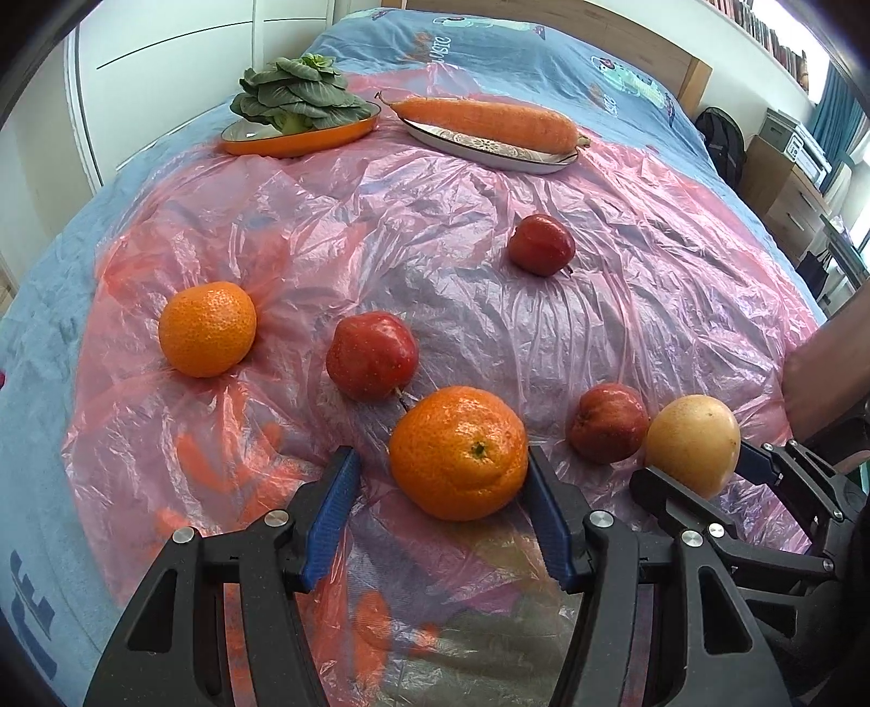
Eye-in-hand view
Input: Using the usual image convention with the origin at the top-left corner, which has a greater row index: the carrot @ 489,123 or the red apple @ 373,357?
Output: The red apple.
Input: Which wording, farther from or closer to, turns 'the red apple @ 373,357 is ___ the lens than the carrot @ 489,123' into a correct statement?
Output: Closer to.
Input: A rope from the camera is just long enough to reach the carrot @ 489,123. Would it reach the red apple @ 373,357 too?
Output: Yes.
